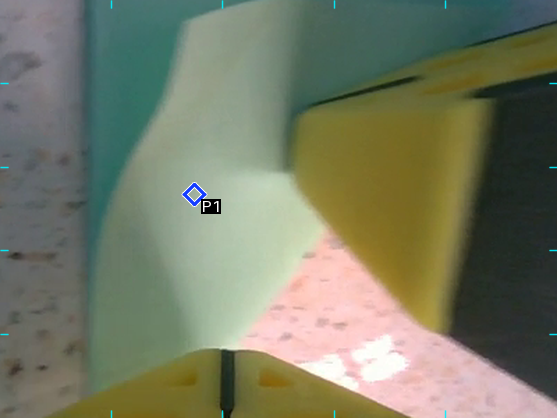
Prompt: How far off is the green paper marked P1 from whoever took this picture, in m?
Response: 0.096 meters

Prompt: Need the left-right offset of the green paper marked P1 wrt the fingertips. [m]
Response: 0.006 meters left

